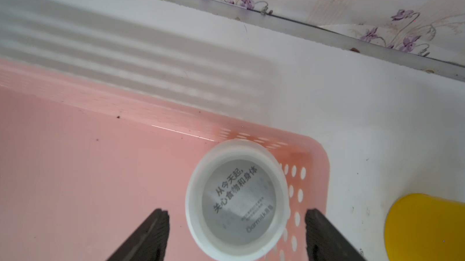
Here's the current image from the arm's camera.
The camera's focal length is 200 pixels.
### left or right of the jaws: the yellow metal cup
Right.

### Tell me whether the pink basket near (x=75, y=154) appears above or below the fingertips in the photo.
Above.

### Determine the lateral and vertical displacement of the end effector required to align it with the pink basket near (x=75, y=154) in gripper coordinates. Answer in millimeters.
Left by 157 mm and down by 36 mm.

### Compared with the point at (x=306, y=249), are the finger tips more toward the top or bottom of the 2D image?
Top.

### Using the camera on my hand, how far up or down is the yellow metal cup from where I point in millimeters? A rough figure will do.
Down by 68 mm.

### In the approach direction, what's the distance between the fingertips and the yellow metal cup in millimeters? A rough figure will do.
34 mm.

